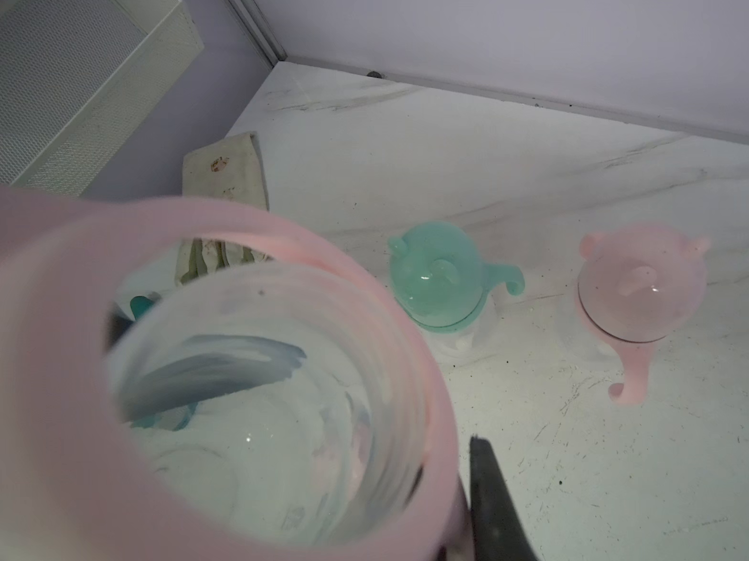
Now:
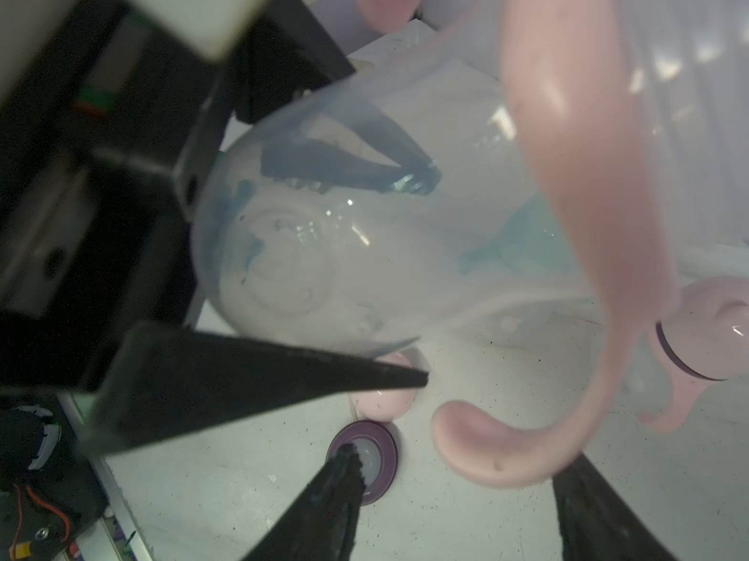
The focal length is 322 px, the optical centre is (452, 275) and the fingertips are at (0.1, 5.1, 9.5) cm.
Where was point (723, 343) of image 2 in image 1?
[642, 306]
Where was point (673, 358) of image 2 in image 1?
[609, 334]
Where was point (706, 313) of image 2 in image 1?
[610, 284]
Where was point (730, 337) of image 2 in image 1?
[646, 297]
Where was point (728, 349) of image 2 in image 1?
[649, 311]
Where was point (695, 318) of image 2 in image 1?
[603, 292]
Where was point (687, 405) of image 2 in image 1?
[644, 371]
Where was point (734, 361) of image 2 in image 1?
[663, 318]
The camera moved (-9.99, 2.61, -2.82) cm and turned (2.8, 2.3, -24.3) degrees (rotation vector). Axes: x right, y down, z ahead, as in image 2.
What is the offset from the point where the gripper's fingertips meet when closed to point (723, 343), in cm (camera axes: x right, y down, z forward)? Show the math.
Match in image 1: (642, 306)
Lens distortion: small
With the camera's turn undone = (642, 306) rotated by (-2.8, -2.3, 24.3) degrees = (595, 393)
Shift in x = 595 - 723 = -128 px
Pixels from centre = 595 - 452 = 143 px
Depth = (focal length × move right - pixels from centre × move ahead) / shift = (322 × (-9.99) - 143 × (-2.82)) / (-128) = (-3216.78 - (-403.26)) / (-128) = -2813.52 / (-128) = 22.0 cm
Right of the camera ≈ 18.6 cm
Down from the camera ≈ 4.4 cm
From the fingertips = (right, down, depth) - fingertips = (18.6, 4.4, 22.0) - (0.1, 5.1, 9.5) = (18.5, -0.7, 12.5) cm
Is that point where the fingertips would close? no
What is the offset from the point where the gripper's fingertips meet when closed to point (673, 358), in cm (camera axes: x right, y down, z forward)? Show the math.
Match in image 1: (609, 334)
Lens distortion: small
With the camera's turn undone = (609, 334) rotated by (-2.8, -2.3, 24.3) degrees = (555, 406)
Shift in x = 555 - 673 = -118 px
Pixels from centre = 555 - 452 = 103 px
Depth = (focal length × move right - pixels from centre × move ahead) / shift = (322 × (-9.99) - 103 × (-2.82)) / (-118) = (-3216.78 - (-290.46)) / (-118) = -2926.32 / (-118) = 24.8 cm
Right of the camera ≈ 17.1 cm
Down from the camera ≈ 6.0 cm
From the fingertips = (right, down, depth) - fingertips = (17.1, 6.0, 24.8) - (0.1, 5.1, 9.5) = (17.0, 0.9, 15.3) cm
Is that point where the fingertips would close? no
